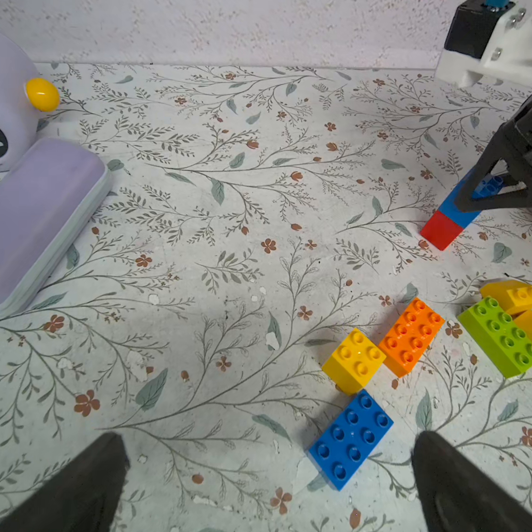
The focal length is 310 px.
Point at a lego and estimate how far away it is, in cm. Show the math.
Position in the image: (354, 433)
Edge pixels: (321, 473), (380, 406)
Apparent size = sqrt((380 - 321)^2 + (473 - 406)^2) = 89 px
Real size ≈ 6.3 cm
Depth = focal length * real size / apparent size = 310 * 6.3 / 89 = 21.9 cm
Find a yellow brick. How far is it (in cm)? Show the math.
Position in the image: (354, 360)
Edge pixels: (336, 383), (372, 342)
Apparent size = sqrt((372 - 336)^2 + (383 - 342)^2) = 55 px
Real size ≈ 4.3 cm
Depth = focal length * real size / apparent size = 310 * 4.3 / 55 = 24.2 cm
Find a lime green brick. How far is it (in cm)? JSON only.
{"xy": [489, 324], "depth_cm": 27.7}
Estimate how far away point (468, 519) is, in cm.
7.1
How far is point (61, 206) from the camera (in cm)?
27.8
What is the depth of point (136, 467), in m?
0.22
